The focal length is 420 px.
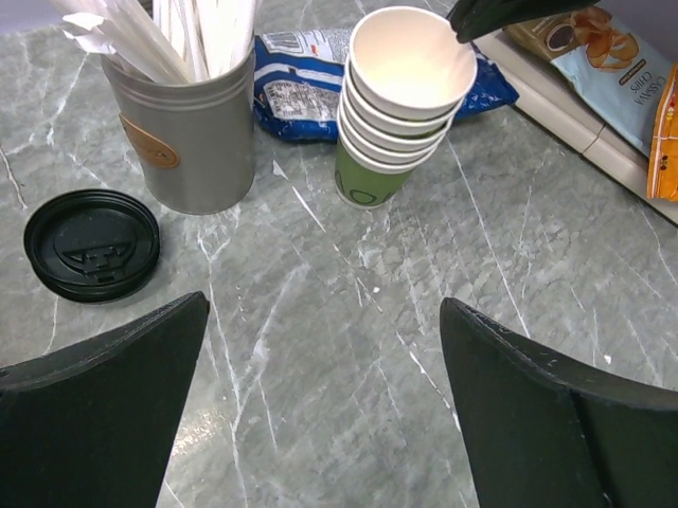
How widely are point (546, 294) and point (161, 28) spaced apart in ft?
1.39

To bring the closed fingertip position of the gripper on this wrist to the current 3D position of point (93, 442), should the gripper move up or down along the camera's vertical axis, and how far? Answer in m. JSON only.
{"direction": "down", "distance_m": 0.020}

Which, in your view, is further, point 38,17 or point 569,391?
point 38,17

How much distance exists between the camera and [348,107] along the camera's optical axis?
0.31 meters

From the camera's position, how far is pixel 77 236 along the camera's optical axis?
0.33 meters

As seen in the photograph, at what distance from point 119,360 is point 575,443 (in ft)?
0.30

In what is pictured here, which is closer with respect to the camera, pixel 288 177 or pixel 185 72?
pixel 185 72

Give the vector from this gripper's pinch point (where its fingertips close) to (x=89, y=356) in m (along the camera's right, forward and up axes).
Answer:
(-0.048, -0.061, -0.004)

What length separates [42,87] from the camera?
0.42m

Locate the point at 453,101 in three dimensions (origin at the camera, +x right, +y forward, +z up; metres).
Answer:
(0.078, 0.277, 0.104)

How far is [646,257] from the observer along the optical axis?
480 mm

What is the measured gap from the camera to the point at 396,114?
0.28 metres

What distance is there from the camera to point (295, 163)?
442 mm

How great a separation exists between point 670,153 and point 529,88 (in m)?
0.17

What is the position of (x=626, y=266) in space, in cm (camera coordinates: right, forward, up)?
(33.0, 46.8, -1.1)

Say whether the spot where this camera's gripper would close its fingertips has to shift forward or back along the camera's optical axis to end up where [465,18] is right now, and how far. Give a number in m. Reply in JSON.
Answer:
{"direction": "forward", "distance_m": 0.102}

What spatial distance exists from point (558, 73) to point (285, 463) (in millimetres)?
571

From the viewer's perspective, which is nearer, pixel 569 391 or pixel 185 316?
pixel 569 391

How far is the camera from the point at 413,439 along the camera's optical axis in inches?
13.52

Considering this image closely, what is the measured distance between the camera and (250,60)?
291 mm

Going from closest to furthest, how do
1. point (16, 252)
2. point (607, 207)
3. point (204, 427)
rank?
point (204, 427) < point (16, 252) < point (607, 207)

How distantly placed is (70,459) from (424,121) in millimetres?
267

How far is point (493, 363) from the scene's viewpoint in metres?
0.10

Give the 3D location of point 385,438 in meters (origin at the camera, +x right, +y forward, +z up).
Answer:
(0.039, 0.340, -0.150)

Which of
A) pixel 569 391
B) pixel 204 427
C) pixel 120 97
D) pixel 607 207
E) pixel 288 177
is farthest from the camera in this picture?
pixel 607 207

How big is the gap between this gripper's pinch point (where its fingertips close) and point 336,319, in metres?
0.23

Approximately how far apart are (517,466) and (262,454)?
27.4 centimetres
